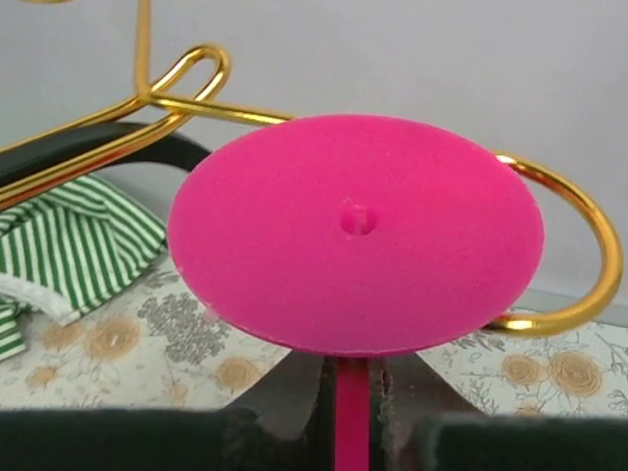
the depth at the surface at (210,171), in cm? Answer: 12.1 centimeters
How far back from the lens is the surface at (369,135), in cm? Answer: 13.2 centimeters
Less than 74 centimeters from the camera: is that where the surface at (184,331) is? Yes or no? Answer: yes
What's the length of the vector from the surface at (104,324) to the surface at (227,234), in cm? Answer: 38.4 centimeters
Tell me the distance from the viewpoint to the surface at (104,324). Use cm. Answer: 45.2 centimeters
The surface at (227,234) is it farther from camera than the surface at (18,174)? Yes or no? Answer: no
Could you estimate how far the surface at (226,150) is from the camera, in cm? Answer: 12.6 centimeters
